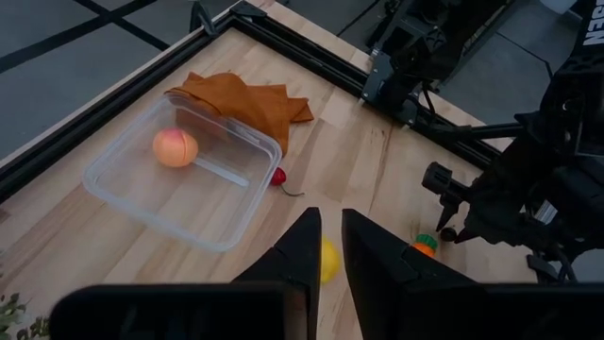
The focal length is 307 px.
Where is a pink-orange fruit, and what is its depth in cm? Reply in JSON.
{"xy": [175, 147], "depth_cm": 37.3}
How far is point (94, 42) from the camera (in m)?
1.617
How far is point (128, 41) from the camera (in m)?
1.712
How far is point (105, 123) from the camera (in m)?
0.405
